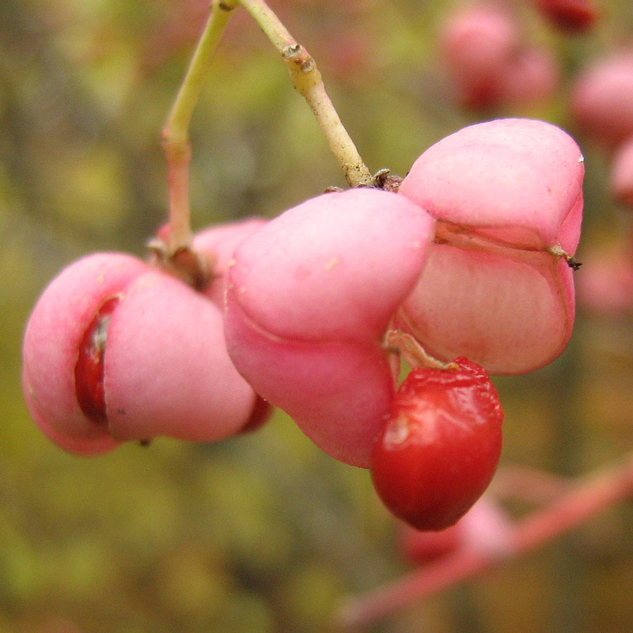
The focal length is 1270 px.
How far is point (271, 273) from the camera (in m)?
0.050
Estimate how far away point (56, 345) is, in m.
0.061
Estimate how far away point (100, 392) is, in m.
0.061
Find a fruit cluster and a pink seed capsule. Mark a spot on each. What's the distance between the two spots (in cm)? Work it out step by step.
Fruit cluster: pixel (335, 320), depth ≈ 5.0 cm
Pink seed capsule: pixel (327, 312), depth ≈ 5.0 cm
Gap in the image plane ≈ 0.0 cm
Depth gap = 5.0 - 5.0 = 0.0 cm
Total distance = √(gap in the image plane² + depth gap²) = √(0.0² + 0.0²) = 0.0 cm
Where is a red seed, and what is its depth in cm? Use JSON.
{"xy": [439, 445], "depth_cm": 5.1}
